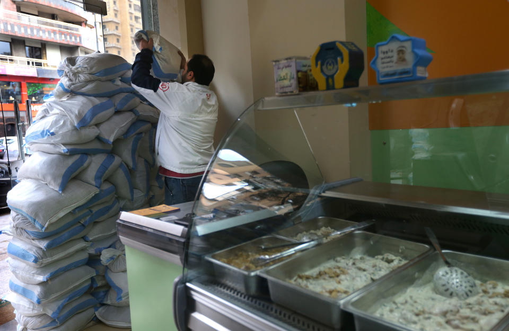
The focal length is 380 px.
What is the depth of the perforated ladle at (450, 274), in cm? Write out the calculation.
Edge pixels: (425, 228), (478, 290)
Actual size ≈ 19.9 cm
Size in pixels = √((478 - 425)² + (290 - 228)²) = 82 px
Depth = focal length × actual size / size in pixels = 380 × 19.9 / 82 = 92.2 cm
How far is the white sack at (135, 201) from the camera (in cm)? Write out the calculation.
Edge pixels: (119, 199), (147, 199)
Actual size ≈ 20.8 cm
Size in pixels = 147 - 119 = 28 px
Depth = focal length × actual size / size in pixels = 380 × 20.8 / 28 = 282.3 cm
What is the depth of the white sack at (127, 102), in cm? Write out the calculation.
Edge pixels: (111, 100), (140, 100)
Actual size ≈ 21.3 cm
Size in pixels = 140 - 111 = 29 px
Depth = focal length × actual size / size in pixels = 380 × 21.3 / 29 = 279.1 cm
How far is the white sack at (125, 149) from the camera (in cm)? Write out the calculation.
Edge pixels: (132, 135), (132, 168)
Actual size ≈ 24.4 cm
Size in pixels = 168 - 135 = 33 px
Depth = focal length × actual size / size in pixels = 380 × 24.4 / 33 = 281.0 cm
